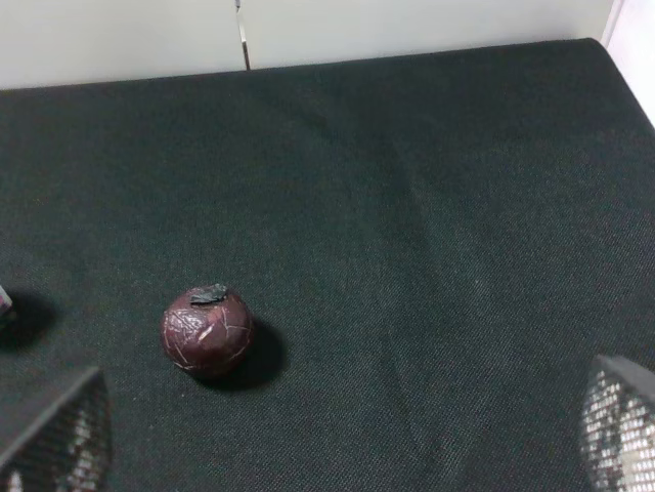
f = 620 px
| more distant: pixel (281, 36) or pixel (353, 323) | pixel (281, 36) |
| dist pixel (483, 356) to pixel (298, 377) | 0.108 meters |
| pixel (483, 356) depth estimate | 0.362 meters |
| depth order pixel (534, 259) vs pixel (413, 45) - farther | pixel (413, 45) |
| camera range to pixel (298, 377) | 0.353 meters |
| pixel (358, 347) observed depth | 0.365 meters |
